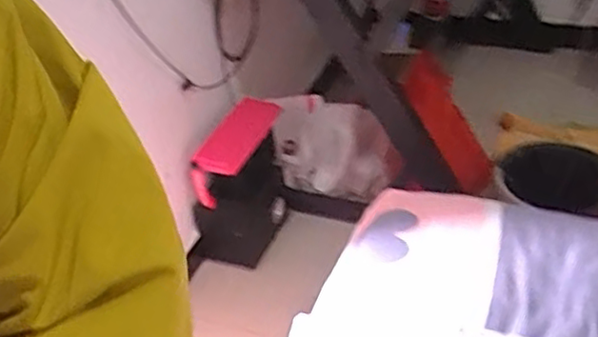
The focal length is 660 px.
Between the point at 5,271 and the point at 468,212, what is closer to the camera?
the point at 5,271

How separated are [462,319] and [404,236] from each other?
224mm

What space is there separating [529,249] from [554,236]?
0.174ft

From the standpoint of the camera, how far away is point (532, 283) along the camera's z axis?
0.969 m

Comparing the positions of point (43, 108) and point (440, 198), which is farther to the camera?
point (440, 198)

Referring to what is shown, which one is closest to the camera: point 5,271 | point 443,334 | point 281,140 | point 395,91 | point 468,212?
point 5,271

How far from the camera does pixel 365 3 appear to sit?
139.6cm

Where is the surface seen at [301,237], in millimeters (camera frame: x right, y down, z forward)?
(7, 199, 1890)

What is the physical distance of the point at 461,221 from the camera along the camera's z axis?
1.127 meters

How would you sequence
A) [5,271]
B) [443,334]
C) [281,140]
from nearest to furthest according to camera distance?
[5,271], [443,334], [281,140]

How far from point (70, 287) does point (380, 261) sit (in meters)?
0.851

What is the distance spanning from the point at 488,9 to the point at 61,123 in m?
2.425

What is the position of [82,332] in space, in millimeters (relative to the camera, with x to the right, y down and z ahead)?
(-84, 64, 253)

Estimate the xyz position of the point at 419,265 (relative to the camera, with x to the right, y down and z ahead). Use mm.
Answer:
(191, 154, 1043)

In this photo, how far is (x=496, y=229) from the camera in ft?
3.534

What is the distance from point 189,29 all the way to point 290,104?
0.374m

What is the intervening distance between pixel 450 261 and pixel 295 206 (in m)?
0.942

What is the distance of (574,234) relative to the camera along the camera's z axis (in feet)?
3.410

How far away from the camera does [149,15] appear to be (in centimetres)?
169.9

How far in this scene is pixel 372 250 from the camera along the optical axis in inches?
42.93

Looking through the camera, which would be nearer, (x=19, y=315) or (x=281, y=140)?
(x=19, y=315)

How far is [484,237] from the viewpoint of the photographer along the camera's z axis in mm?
1064

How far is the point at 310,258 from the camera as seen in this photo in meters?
1.874
